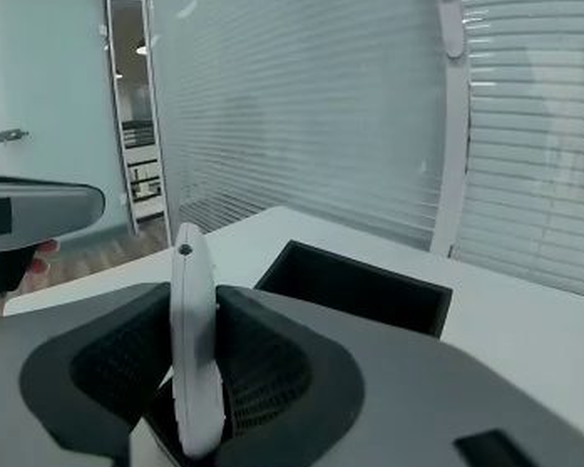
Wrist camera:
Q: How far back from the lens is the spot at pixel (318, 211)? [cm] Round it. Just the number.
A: 60
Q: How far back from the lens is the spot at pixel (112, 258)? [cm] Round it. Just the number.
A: 163
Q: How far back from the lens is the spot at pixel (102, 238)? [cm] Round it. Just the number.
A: 172
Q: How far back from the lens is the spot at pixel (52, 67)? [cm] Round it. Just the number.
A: 92
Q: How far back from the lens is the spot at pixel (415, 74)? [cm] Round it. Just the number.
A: 37
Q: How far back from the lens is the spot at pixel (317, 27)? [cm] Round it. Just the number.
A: 41
